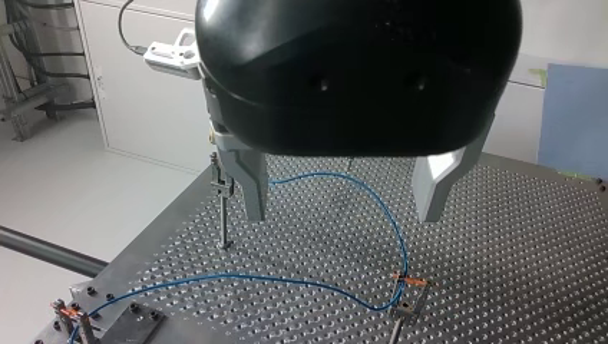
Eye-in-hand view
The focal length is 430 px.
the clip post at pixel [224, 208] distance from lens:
0.651 m
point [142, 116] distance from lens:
1.929 m
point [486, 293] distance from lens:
0.663 m
